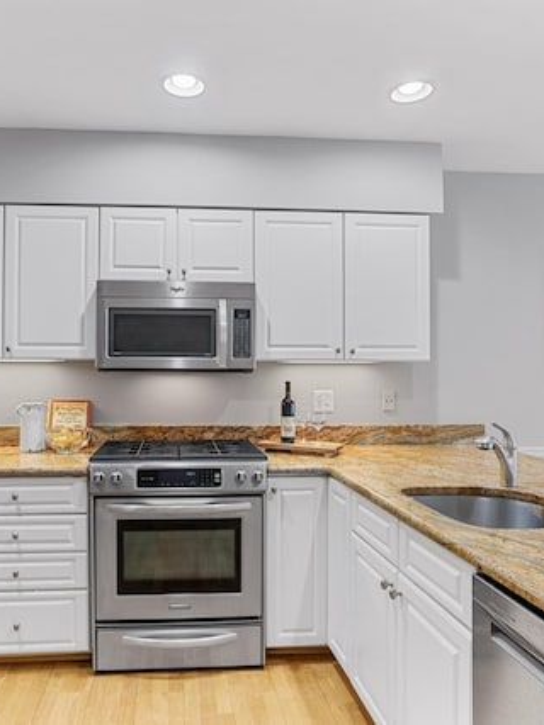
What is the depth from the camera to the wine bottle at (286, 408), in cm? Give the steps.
Edges: (287, 380), (287, 443)
Actual size across the view ≈ 31.0 cm
Size in pixels = 443 − 380 = 63 px
Focal length ≈ 600 px
Distance = focal length × actual size / size in pixels = 600 × 31.0 / 63 = 295.2 cm
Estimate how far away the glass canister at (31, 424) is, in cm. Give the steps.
Edges: (31, 402), (31, 453)
Actual size across the view ≈ 24.2 cm
Size in pixels = 453 − 402 = 51 px
Distance = focal length × actual size / size in pixels = 600 × 24.2 / 51 = 284.7 cm
